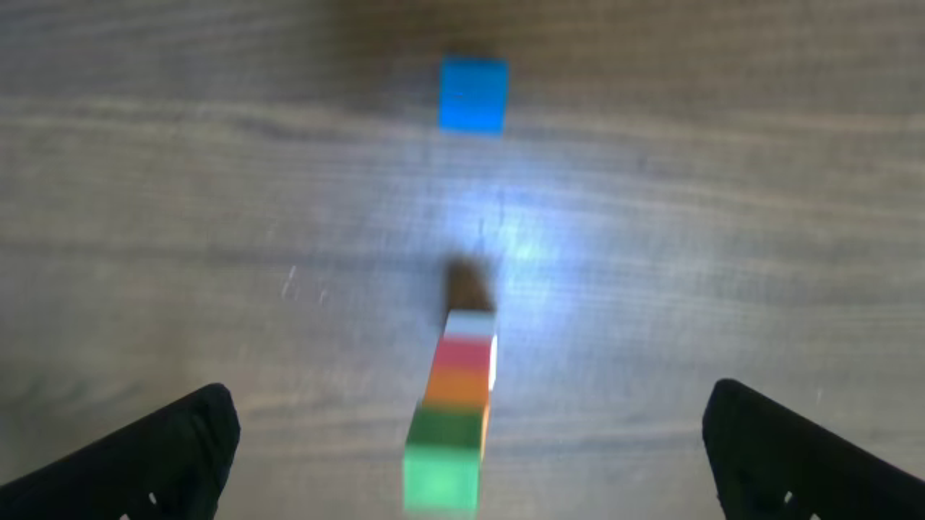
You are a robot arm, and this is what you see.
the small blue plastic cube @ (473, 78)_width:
2.6cm.
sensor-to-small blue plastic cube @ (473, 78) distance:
18.7cm.
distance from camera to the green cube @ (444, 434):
16.8cm.
